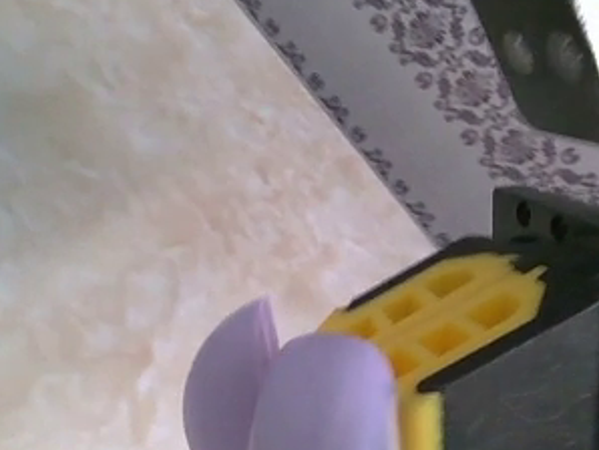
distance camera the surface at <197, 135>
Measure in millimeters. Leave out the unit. 494
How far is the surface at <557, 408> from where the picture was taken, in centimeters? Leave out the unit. 14.1
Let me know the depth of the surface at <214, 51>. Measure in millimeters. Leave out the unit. 552
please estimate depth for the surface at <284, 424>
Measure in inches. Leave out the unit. 4.5
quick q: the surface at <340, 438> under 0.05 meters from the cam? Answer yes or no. no
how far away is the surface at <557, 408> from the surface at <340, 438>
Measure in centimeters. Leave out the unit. 5.1
